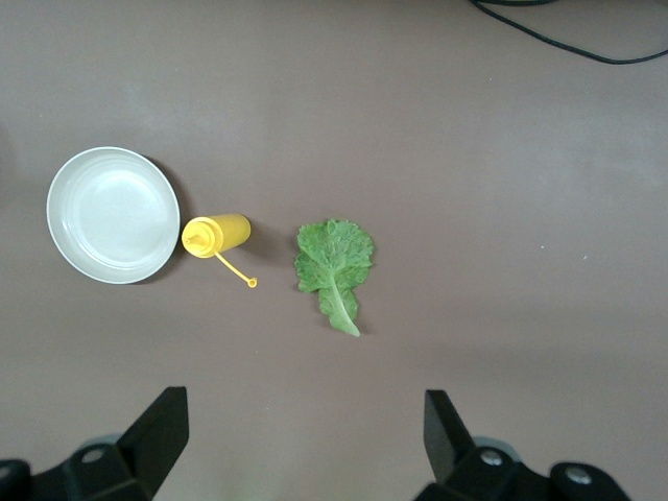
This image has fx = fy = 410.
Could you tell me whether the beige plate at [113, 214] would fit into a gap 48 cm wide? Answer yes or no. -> Yes.
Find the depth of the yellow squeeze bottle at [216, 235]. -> 47.6 cm.
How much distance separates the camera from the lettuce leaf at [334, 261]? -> 58.8 cm.
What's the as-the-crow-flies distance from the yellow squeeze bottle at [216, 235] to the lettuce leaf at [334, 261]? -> 18.1 cm.
